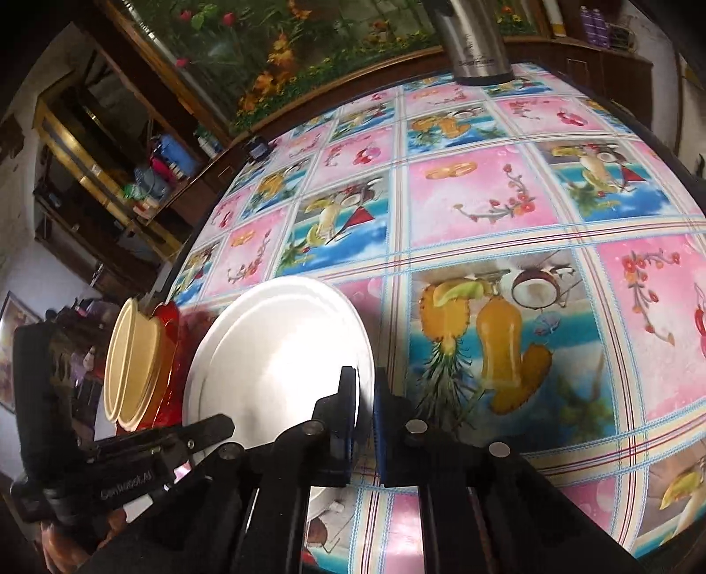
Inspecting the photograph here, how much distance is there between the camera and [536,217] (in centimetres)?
17.0

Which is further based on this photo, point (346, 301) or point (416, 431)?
point (346, 301)

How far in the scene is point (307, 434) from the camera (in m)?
0.07

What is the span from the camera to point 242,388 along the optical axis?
0.592 ft

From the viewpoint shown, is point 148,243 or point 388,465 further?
point 148,243

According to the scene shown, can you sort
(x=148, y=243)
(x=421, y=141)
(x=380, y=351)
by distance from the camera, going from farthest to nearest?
(x=148, y=243), (x=421, y=141), (x=380, y=351)

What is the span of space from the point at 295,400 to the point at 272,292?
7.4 centimetres

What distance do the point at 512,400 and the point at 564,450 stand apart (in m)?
0.04

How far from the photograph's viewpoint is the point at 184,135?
1.16 m

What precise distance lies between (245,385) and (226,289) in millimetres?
171

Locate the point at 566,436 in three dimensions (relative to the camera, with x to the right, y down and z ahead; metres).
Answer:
(0.106, 0.068, 0.096)

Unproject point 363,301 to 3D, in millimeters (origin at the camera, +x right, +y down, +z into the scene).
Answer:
(3, -2, 202)

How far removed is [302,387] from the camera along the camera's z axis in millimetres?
169

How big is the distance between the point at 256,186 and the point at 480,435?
0.52 metres

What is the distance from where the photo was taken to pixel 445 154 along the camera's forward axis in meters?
0.26

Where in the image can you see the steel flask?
[474,39]

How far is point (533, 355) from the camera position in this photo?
0.13 m

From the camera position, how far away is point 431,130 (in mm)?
298
